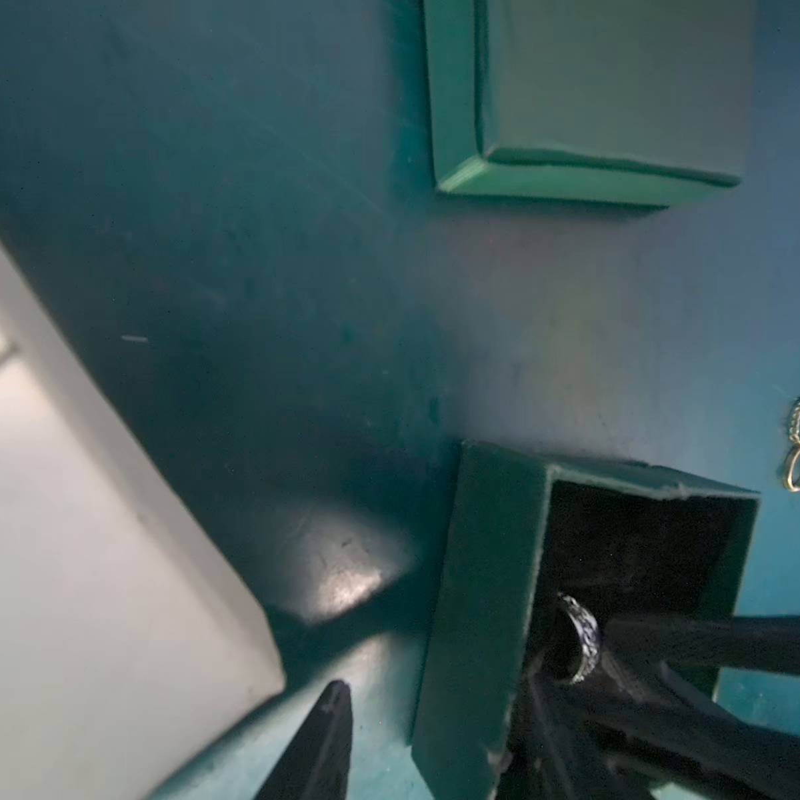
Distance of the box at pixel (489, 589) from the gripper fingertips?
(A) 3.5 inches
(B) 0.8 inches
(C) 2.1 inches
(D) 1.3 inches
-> B
